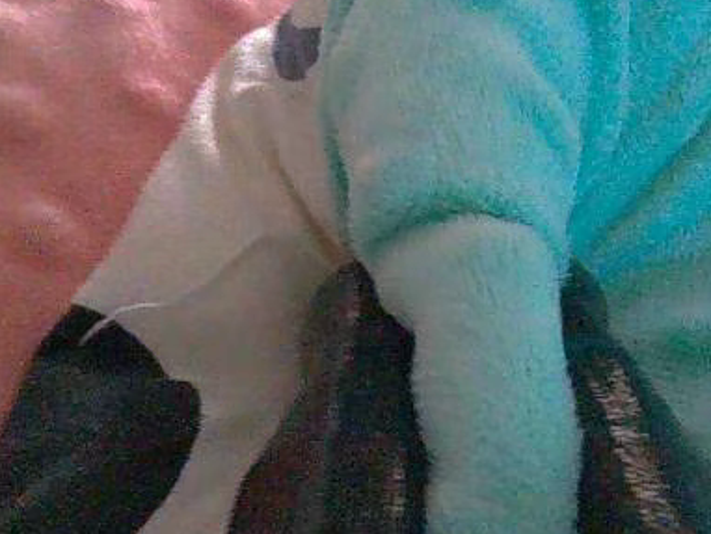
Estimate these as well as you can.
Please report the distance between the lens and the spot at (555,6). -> Approx. 7.9 centimetres.
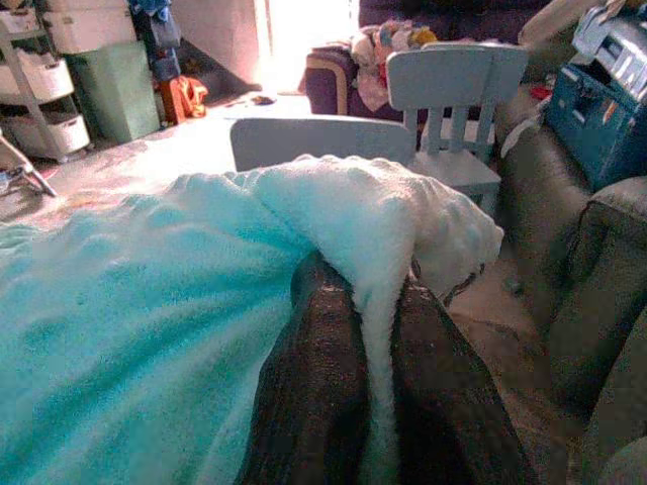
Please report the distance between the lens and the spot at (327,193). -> Approx. 9.6 centimetres.
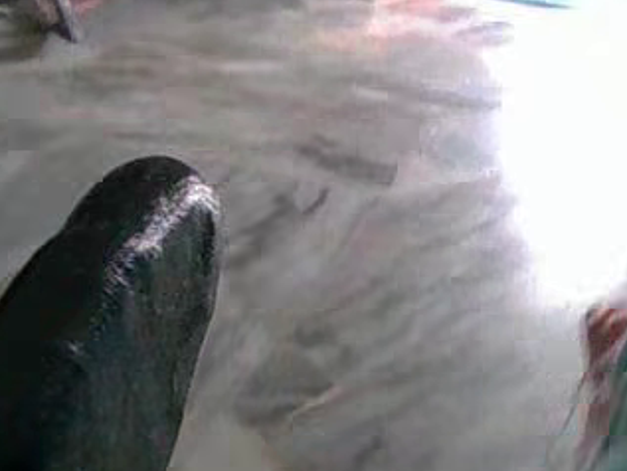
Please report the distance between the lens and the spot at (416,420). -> Approx. 82.5 centimetres.
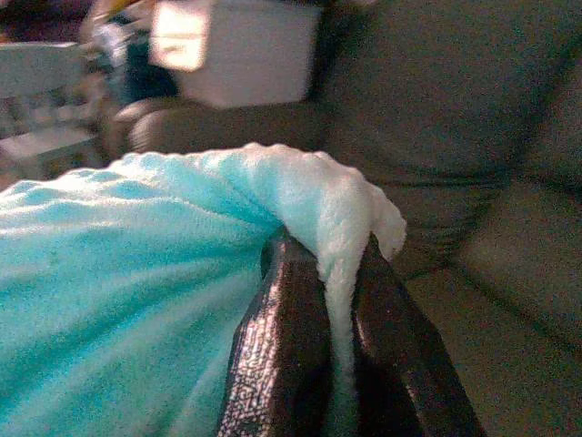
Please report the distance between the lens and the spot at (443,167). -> Approx. 86.4 centimetres.
